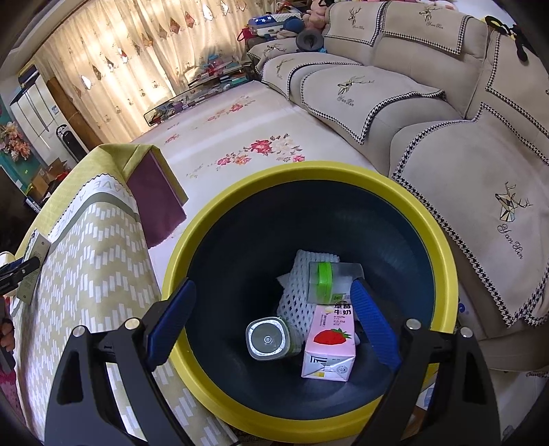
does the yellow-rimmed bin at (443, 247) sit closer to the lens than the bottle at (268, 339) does yes
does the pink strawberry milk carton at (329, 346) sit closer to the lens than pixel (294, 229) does yes
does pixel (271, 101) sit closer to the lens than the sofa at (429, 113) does no
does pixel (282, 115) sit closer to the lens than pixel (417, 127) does no
